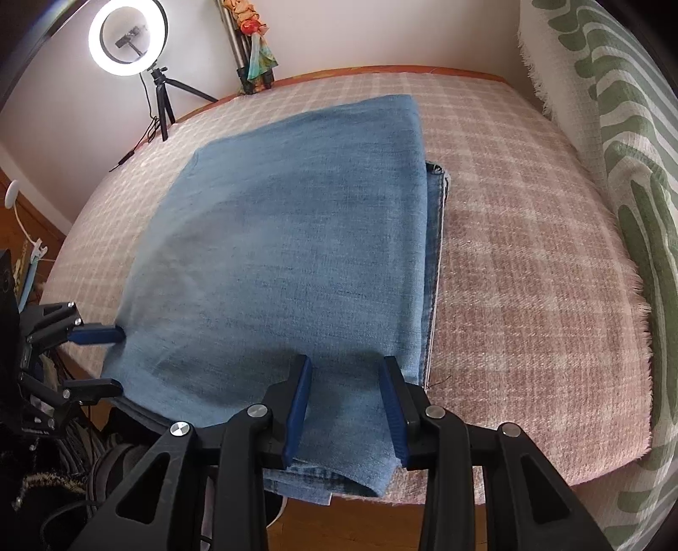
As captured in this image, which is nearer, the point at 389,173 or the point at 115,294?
the point at 389,173

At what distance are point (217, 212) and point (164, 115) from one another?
0.523m

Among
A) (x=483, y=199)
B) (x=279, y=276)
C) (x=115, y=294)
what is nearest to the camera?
(x=279, y=276)

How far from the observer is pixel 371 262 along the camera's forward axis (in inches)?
5.44

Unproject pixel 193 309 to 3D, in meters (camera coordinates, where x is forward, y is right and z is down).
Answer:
(0.147, -0.093, 0.012)

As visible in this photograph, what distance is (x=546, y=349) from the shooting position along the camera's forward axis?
0.124 meters

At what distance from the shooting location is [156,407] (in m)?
0.124

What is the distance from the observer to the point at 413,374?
0.369ft

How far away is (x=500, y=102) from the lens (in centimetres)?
25.4

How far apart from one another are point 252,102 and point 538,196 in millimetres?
482

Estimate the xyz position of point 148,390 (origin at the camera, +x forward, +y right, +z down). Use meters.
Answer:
(0.131, -0.128, 0.066)

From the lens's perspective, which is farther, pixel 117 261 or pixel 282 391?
pixel 117 261

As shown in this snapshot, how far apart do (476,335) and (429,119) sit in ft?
0.842

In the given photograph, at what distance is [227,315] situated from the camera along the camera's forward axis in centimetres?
14.1

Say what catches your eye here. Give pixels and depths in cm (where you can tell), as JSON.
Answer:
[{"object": "tripod", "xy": [126, 38]}, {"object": "bed cover", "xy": [529, 276], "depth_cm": 14.7}, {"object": "green striped cushion", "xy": [626, 178]}]

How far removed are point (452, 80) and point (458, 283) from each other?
0.383m

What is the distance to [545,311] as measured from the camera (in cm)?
13.4

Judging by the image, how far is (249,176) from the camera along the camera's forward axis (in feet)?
0.632
